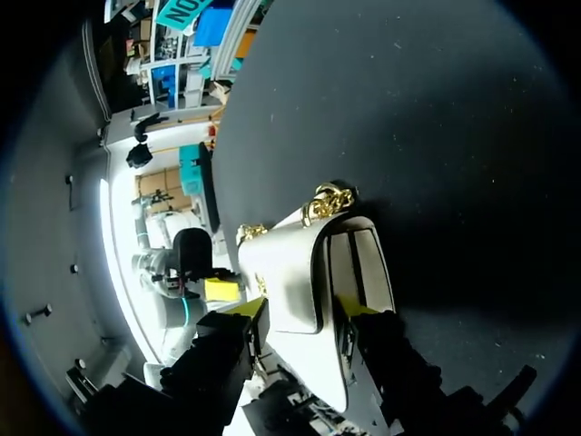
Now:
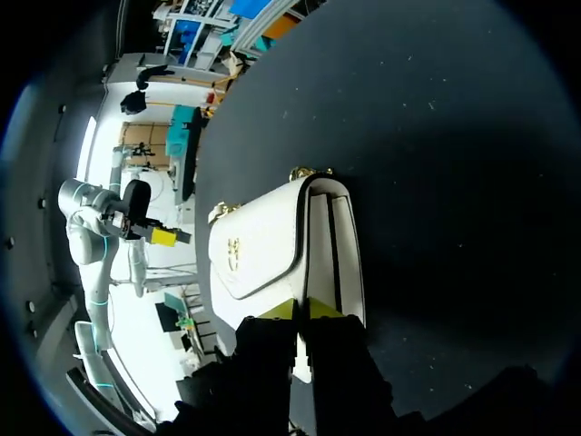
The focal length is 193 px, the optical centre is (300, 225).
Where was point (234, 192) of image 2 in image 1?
[253, 210]
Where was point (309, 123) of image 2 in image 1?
[298, 117]
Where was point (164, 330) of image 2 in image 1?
hidden
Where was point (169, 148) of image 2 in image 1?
[186, 188]
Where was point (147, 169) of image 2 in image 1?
[171, 213]
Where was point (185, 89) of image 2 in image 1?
[184, 130]
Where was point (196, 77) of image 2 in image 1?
[191, 116]
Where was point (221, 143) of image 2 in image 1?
[230, 167]
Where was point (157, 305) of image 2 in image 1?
hidden
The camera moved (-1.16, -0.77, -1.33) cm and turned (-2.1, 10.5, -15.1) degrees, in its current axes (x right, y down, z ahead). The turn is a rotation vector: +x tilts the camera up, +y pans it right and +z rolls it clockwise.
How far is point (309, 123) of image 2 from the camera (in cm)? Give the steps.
In image 1: (298, 117)
Lens distortion: too large to triangulate
Depth by eye ≈ 17.0 cm
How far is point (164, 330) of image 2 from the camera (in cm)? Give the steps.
In image 1: hidden, so can't triangulate
Depth by eye ≈ 224.8 cm
